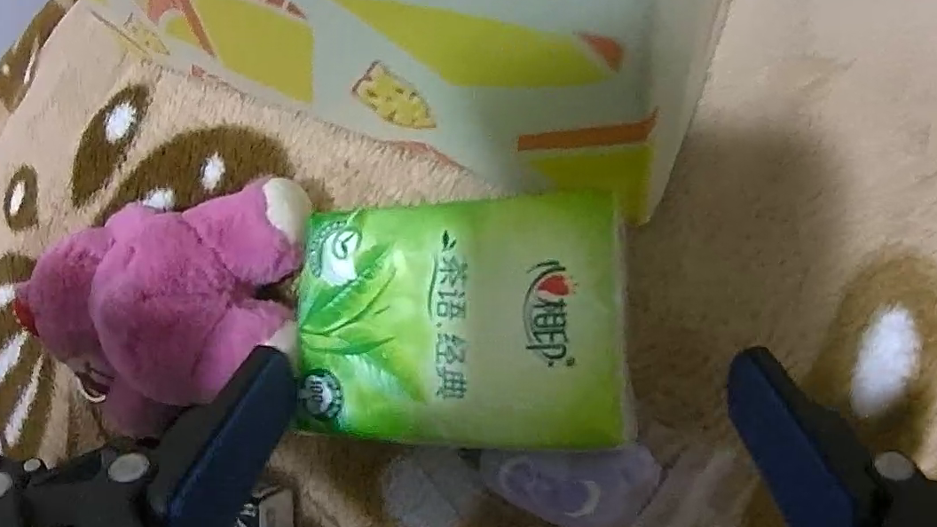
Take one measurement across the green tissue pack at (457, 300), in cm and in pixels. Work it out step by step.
Physical size ≈ 5.1 cm
Edges: (452, 201), (466, 447)
Size in pixels = √((466 − 452)² + (447 − 201)²) = 246 px
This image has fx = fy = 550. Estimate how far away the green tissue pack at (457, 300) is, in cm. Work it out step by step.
Depth = focal length × physical size / size in pixels = 550 × 5.1 / 246 = 11.4 cm
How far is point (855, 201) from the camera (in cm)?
13.1
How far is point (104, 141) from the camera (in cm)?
19.3
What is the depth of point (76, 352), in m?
0.125
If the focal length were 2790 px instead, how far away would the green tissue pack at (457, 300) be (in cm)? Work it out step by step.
Depth = focal length × physical size / size in pixels = 2790 × 5.1 / 246 = 57.8 cm
